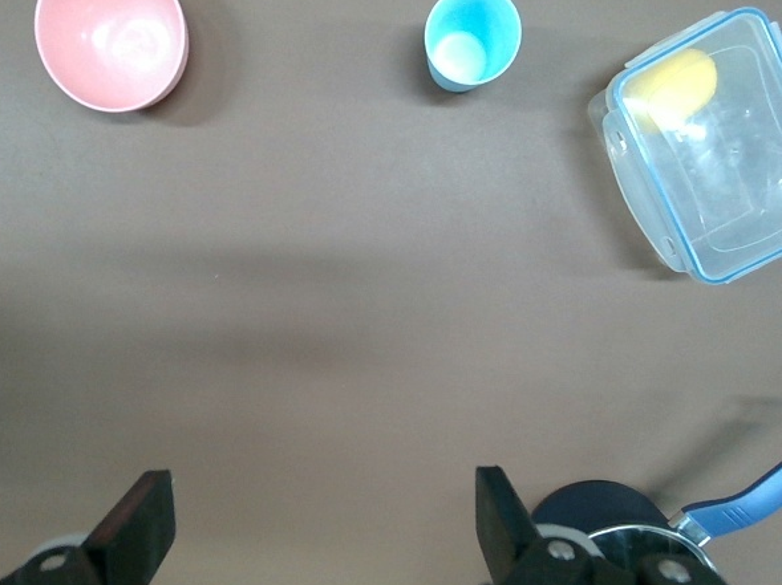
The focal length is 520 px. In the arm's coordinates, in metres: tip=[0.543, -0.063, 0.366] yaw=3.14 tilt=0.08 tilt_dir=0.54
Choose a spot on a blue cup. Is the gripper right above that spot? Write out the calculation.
Blue cup: at (473, 27)
Spot straight below the gripper: (371, 288)
Offset right in the image ≈ 0.097 m
Offset up in the image ≈ 0.245 m
Image right, in the arm's axes = (cos(yaw), sin(yaw)) = (cos(3.14), sin(3.14)) = (-1.000, 0.002)
Image up, in the arm's axes = (-sin(yaw), cos(yaw)) = (-0.002, -1.000)
Move = offset right × image right + offset up × image up = 0.097 × (-1.000, 0.002) + 0.245 × (-0.002, -1.000) = (-0.097, -0.245) m
Target = tip + move = (0.543, -0.063) + (-0.097, -0.245) = (0.446, -0.308) m
Distance to move = √((-0.097)² + (-0.245)²) = 0.264 m
Lined up (within 0.02 m)? 0.264 ≥ 0.02, so no
